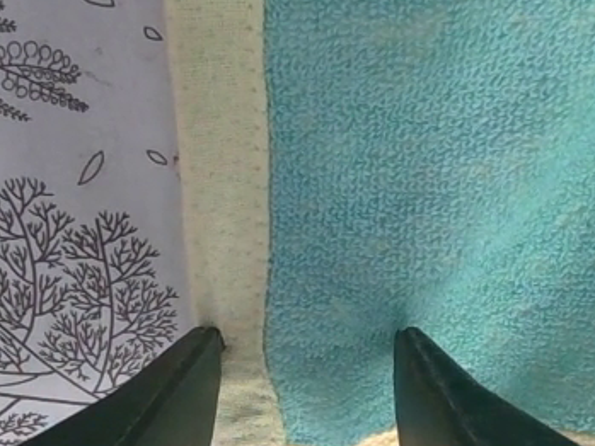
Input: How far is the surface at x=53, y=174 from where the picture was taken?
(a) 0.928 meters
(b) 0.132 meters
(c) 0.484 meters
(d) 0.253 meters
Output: b
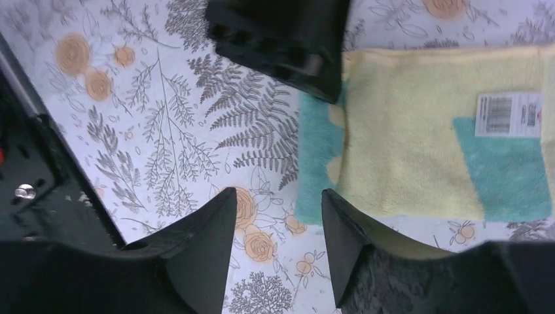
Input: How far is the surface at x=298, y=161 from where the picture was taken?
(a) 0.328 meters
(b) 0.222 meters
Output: b
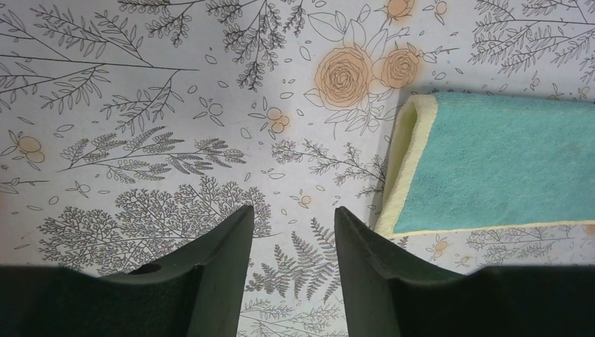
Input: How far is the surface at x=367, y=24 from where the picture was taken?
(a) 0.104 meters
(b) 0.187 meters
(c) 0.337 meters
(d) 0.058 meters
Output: b
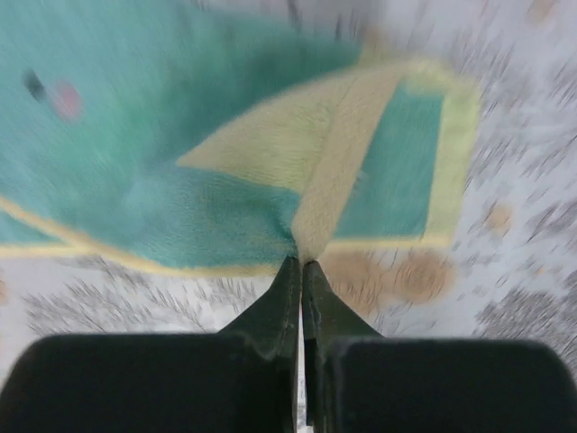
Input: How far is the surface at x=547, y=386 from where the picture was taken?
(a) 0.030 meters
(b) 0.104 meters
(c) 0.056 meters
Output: a
